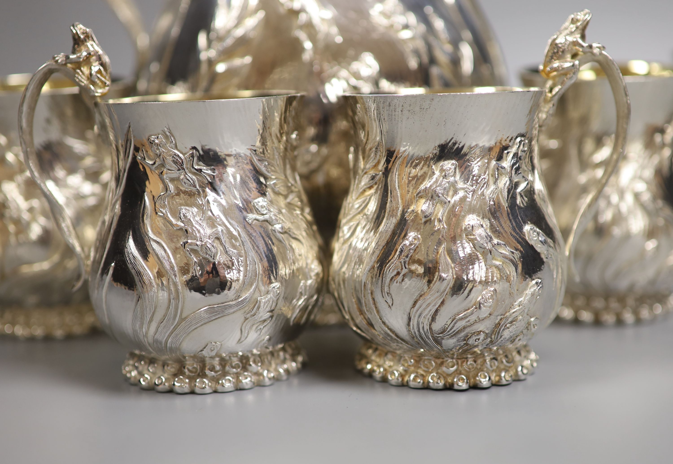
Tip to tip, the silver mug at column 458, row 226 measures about 119 millimetres.
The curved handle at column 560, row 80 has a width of 26 millimetres.
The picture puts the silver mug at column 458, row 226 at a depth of 340 millimetres.
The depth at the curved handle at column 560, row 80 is 360 millimetres.
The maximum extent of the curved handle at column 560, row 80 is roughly 80 millimetres.
